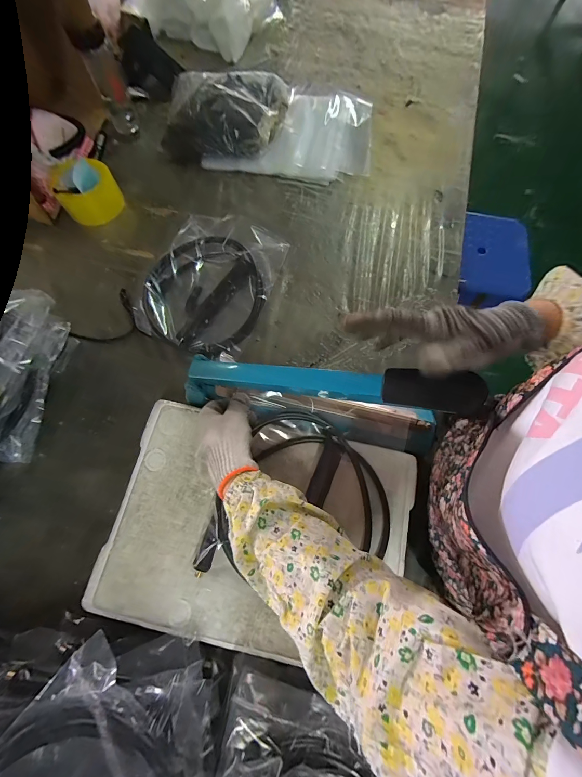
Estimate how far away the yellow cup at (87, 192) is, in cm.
63.1
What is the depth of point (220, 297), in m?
0.564
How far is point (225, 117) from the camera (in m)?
0.645
